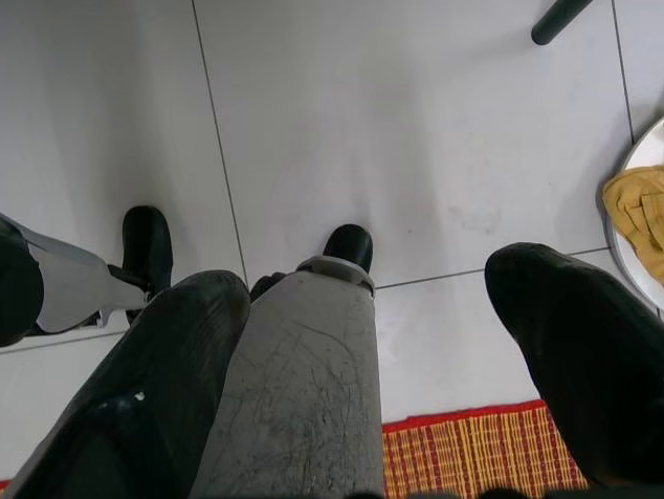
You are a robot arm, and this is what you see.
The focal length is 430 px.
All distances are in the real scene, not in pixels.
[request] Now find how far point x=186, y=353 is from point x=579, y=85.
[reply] 65.9 centimeters
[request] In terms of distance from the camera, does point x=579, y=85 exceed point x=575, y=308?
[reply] Yes
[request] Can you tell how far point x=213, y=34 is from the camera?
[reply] 59.5 centimeters
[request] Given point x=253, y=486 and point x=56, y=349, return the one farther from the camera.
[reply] Point x=56, y=349
